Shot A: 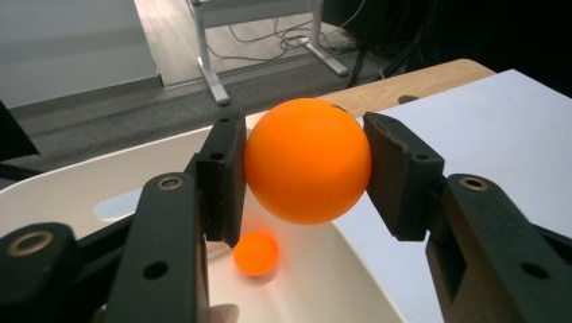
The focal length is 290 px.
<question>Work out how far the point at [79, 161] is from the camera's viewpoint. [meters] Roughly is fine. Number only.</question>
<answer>1.3</answer>
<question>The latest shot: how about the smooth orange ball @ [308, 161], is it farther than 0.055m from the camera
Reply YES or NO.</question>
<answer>YES</answer>
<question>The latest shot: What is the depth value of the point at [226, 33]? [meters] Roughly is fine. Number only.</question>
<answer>2.3</answer>
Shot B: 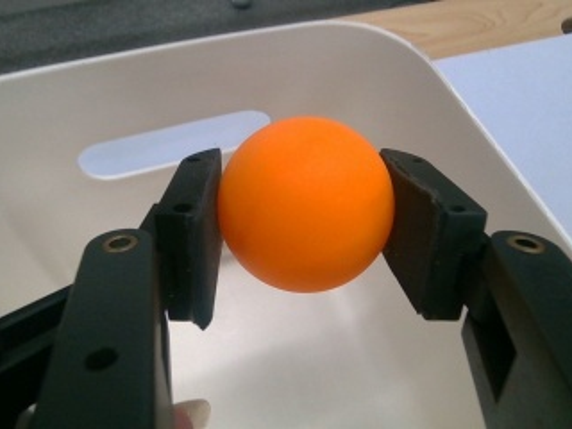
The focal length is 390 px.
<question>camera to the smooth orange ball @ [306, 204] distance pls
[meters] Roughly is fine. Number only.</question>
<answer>0.1</answer>
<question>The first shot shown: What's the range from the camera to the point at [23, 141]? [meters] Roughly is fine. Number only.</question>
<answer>1.0</answer>
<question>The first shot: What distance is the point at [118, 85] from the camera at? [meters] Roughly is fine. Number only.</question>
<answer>1.6</answer>
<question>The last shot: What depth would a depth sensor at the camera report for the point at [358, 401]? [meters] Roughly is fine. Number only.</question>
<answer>0.2</answer>
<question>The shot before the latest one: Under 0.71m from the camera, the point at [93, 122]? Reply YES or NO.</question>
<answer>NO</answer>
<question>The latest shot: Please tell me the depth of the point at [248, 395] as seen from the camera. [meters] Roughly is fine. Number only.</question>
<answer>0.2</answer>
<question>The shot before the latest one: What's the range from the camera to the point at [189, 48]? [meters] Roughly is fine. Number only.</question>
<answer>2.1</answer>
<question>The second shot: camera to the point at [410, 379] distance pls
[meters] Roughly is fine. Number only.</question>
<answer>0.2</answer>
